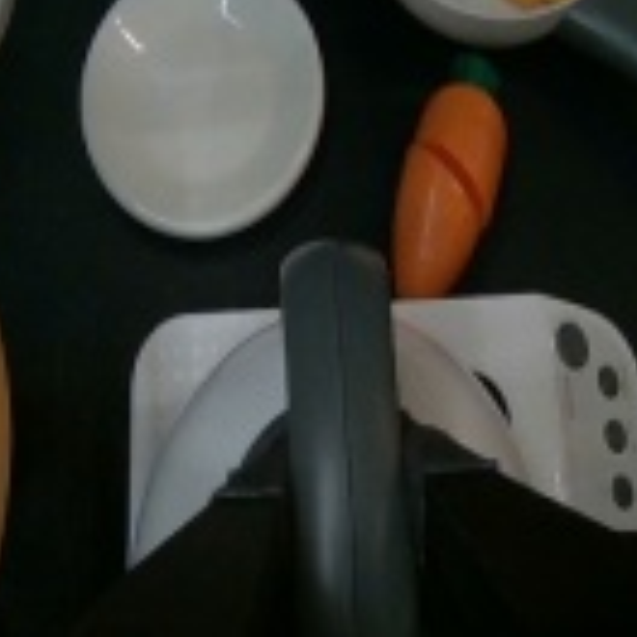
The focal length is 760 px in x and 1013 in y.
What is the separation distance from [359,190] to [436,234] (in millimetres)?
46

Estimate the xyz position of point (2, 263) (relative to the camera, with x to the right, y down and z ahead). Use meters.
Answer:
(-0.124, -0.016, 0.298)

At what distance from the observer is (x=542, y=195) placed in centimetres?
30.3

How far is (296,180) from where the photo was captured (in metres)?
0.297

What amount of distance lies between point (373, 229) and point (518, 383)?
8.0cm

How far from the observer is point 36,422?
28.3cm

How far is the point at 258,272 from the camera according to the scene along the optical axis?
0.973 ft

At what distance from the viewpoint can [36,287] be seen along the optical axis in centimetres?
29.5

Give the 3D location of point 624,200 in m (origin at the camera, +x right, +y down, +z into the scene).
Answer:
(0.123, -0.036, 0.302)

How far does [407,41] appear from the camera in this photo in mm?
322

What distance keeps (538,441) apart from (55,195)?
7.81 inches

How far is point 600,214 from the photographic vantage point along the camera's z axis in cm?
30.1

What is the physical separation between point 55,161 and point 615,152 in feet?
0.747

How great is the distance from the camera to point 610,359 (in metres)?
0.259

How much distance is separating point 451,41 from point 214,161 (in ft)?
0.351

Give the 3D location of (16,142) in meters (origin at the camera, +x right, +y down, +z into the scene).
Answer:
(-0.123, -0.054, 0.311)

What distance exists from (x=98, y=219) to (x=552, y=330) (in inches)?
6.93

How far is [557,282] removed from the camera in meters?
0.294
